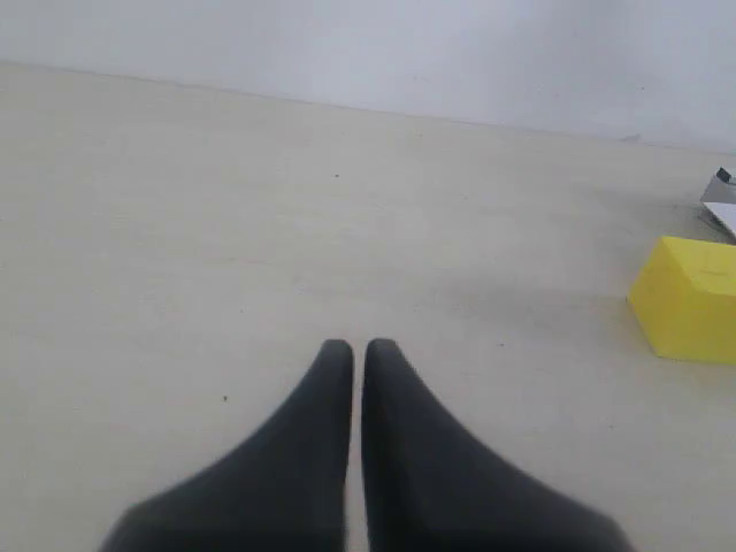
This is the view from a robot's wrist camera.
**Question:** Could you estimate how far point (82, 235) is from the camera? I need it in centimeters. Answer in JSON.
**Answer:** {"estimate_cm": 41.2}

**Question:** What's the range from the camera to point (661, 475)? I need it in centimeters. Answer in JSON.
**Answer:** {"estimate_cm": 31.0}

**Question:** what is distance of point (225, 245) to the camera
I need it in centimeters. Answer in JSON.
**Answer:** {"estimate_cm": 42.4}

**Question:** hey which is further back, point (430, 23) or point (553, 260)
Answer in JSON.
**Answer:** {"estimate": "point (430, 23)"}

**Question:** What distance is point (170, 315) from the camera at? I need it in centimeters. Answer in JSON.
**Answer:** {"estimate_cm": 35.8}

